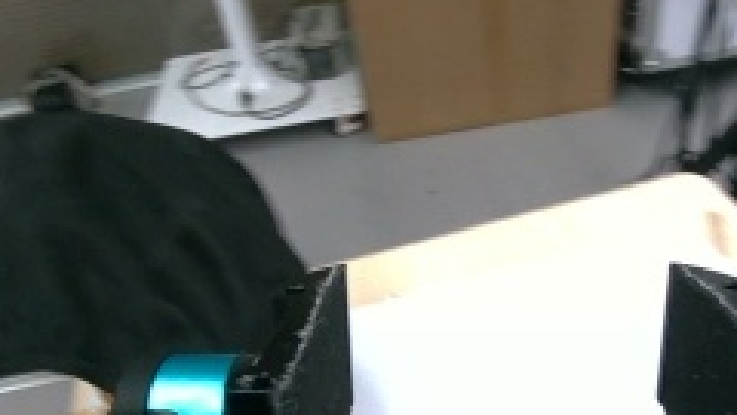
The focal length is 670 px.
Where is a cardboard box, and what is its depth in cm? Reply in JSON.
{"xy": [480, 7], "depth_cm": 188.0}
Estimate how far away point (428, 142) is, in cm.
208.5
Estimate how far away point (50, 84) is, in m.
2.31
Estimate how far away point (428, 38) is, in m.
1.92
